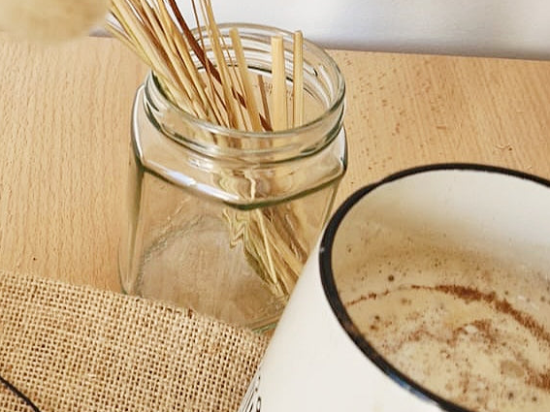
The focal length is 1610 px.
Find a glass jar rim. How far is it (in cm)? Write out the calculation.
Position in the image: (248, 137)
Edge pixels: (150, 116), (343, 93)
Size in pixels = sqrt((343 - 150)^2 + (116 - 93)^2) = 194 px
Actual size: about 5.3 cm
Distance = focal length * actual size / size in pixels = 1610 * 5.3 / 194 = 44.0 cm
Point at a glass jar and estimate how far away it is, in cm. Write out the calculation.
Position in the image: (232, 191)
Edge pixels: (174, 304), (308, 42)
Size in pixels = sqrt((308 - 174)^2 + (304 - 42)^2) = 294 px
Actual size: about 8.6 cm
Distance = focal length * actual size / size in pixels = 1610 * 8.6 / 294 = 47.1 cm
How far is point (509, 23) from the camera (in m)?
0.619
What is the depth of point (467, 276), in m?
0.405
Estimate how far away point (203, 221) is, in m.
0.524
